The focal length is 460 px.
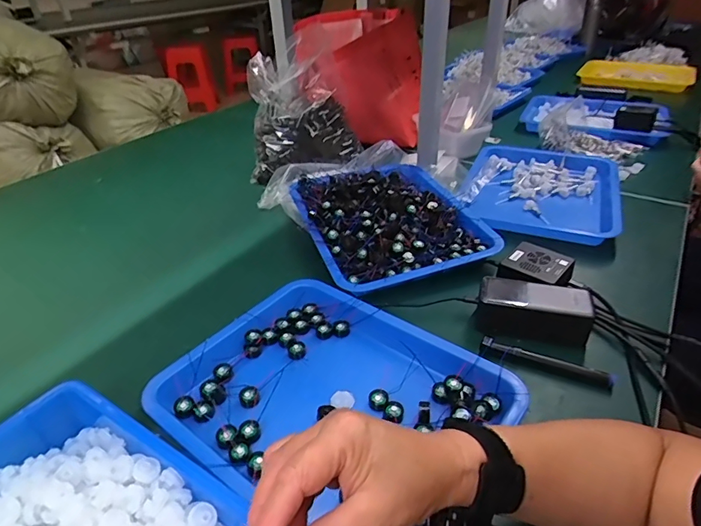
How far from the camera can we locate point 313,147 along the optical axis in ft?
3.043

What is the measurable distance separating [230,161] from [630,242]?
3.141 feet

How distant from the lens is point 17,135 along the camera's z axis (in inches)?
67.77

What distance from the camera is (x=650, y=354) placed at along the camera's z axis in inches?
21.11

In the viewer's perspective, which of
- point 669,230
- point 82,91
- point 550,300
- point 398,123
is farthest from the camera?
point 82,91

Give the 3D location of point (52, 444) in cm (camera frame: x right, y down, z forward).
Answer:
(-28.9, 17.7, 44.6)

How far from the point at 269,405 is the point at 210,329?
0.214 metres

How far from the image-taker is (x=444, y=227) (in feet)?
2.341

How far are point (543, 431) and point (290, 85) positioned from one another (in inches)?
33.97

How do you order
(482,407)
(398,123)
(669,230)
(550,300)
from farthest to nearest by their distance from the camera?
(398,123) → (669,230) → (550,300) → (482,407)

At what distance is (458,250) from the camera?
27.47 inches

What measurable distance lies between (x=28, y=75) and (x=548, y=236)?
184.1 centimetres

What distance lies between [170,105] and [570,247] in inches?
78.17

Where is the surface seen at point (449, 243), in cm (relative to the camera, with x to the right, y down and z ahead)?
(15.2, -3.0, 70.5)

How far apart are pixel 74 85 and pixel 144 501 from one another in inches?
81.45

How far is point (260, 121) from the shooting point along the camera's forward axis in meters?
0.985

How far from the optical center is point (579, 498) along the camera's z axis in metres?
0.324

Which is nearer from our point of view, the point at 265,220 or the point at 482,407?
the point at 482,407

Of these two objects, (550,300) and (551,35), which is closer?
(550,300)

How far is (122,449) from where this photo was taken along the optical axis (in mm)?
419

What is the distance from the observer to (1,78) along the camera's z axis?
160.2 centimetres

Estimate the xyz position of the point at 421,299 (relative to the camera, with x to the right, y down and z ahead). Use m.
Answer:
(0.096, 0.049, 0.625)

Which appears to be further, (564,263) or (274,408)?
(564,263)
